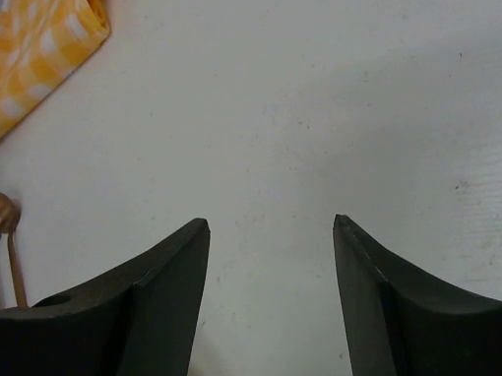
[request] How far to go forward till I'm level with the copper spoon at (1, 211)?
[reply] 17.8 centimetres in the pointing direction.
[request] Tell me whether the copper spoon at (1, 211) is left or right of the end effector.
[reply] Left.
